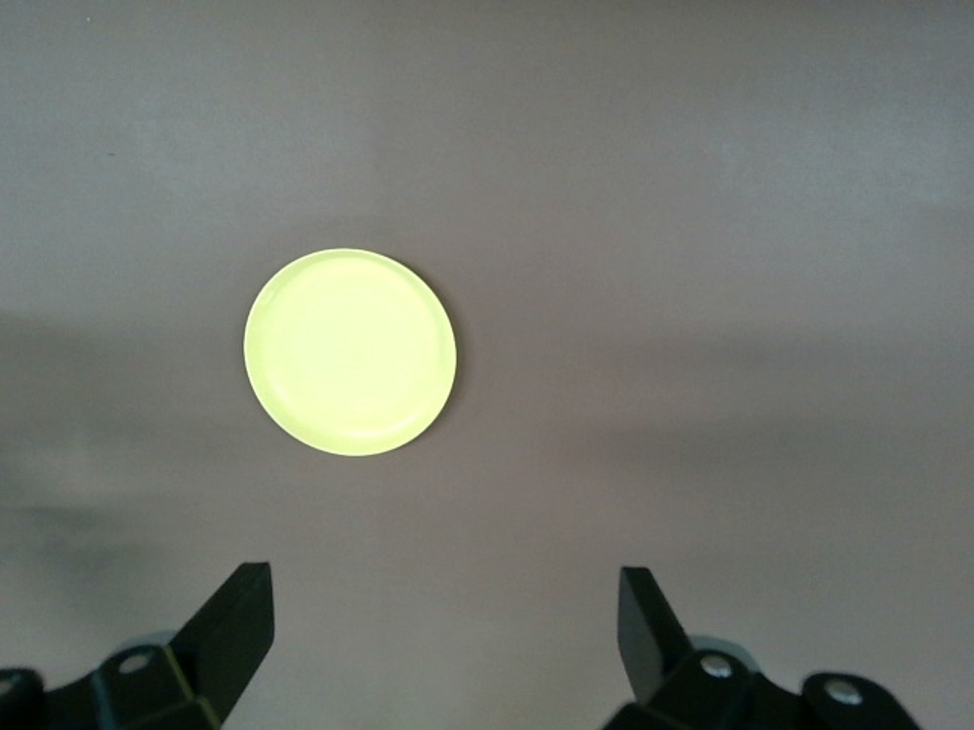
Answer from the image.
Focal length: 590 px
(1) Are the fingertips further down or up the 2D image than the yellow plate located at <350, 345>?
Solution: down
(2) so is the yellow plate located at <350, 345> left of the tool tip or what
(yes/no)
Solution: yes
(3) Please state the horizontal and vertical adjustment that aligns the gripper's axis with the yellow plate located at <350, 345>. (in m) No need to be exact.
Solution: 0.11 metres to the left, 0.04 metres up
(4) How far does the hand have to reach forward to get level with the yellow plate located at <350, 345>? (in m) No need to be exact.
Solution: about 0.37 metres
